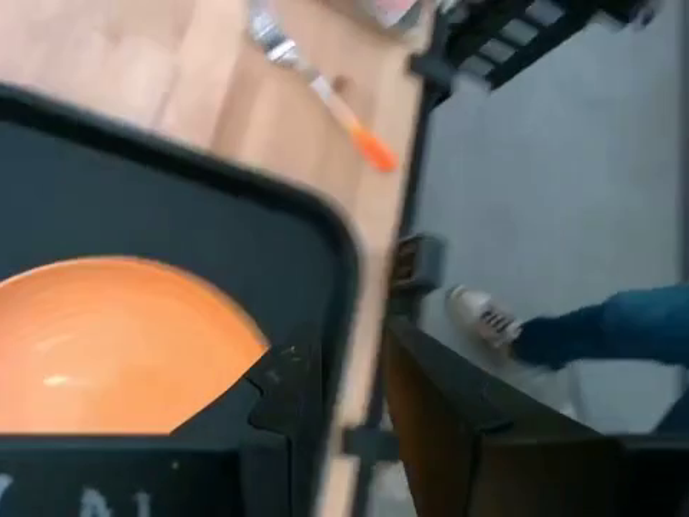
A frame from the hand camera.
**Depth estimate for the spot at pixel (447, 230), please. I need it in m.**
1.46 m

**So how far away from us is the spot at pixel (481, 206) in this picture in m?**
1.53 m

**What's the length of the vector from the spot at pixel (447, 230) to the spot at pixel (379, 193) in m?**
1.05 m

**What's the depth to the spot at pixel (277, 152) in m?**
0.41 m

**From where this photo was taken, how far away is the spot at pixel (507, 183) in m?**
1.60 m

**Which one is more in the foreground, the spot at pixel (454, 289) or the spot at pixel (379, 193)?**
the spot at pixel (379, 193)

**I'd like the distance from the camera to the spot at pixel (40, 325). I need it in m.**
0.30 m

**Find the distance between the spot at pixel (481, 206) and the spot at pixel (40, 325). I need it in m.**
1.41 m

